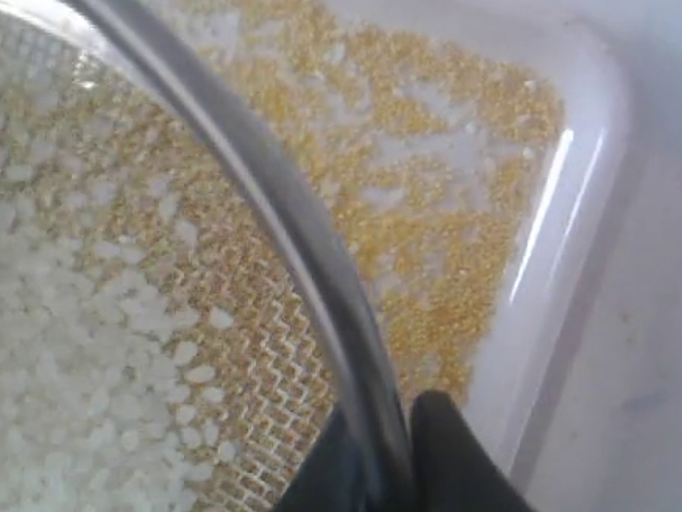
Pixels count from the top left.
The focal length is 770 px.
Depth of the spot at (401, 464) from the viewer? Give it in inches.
3.8 in.

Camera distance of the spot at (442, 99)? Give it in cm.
19.4 cm.

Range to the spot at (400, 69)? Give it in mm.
195 mm.

